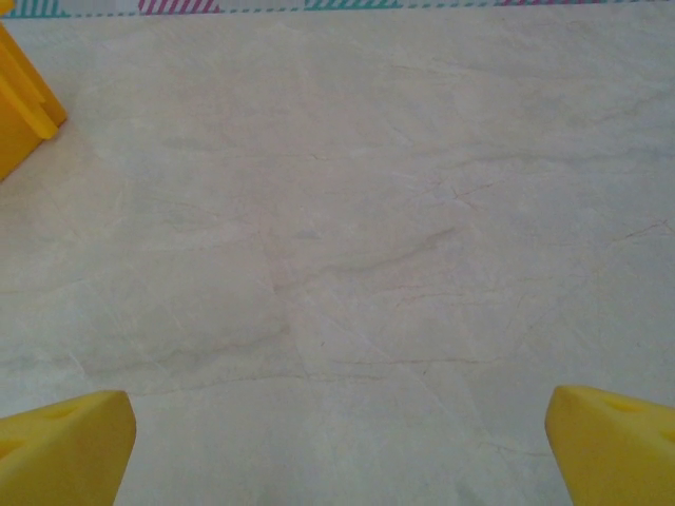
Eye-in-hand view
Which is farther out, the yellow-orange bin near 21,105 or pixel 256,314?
The yellow-orange bin near 21,105.
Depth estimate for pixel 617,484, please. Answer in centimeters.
Approximately 7.2cm.
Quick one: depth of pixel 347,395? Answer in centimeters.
Approximately 16.6cm.
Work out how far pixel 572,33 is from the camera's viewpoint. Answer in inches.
Approximately 12.3in.
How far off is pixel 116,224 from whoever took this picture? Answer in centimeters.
Approximately 23.4cm.
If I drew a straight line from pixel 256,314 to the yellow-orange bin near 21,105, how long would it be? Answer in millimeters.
Approximately 211mm.
